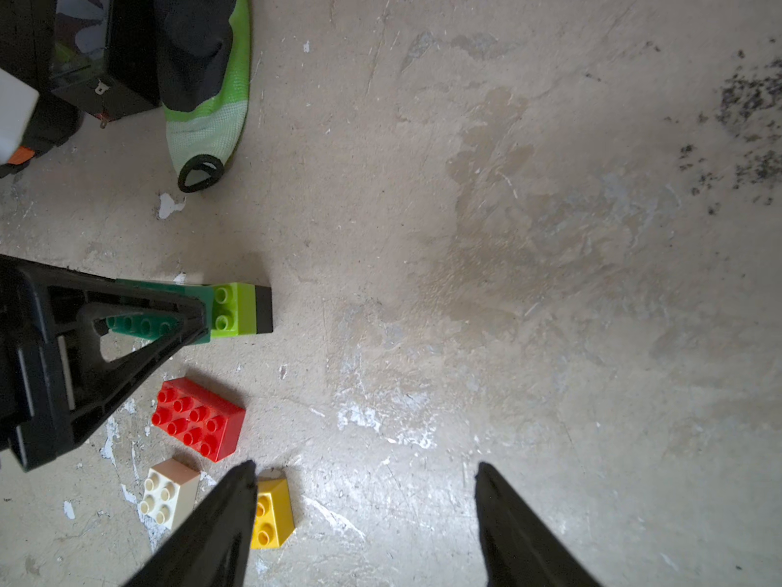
Query: State the lateral offset of the half-built giraffe with respect to the gripper tips.
Result: 78 mm to the left
Query: Say whether the yellow brick is less than 300 mm from the pincer tips. Yes or no?
Result: yes
Query: How far should the end effector advance along its axis to be level with the half-built giraffe?
Result: approximately 119 mm
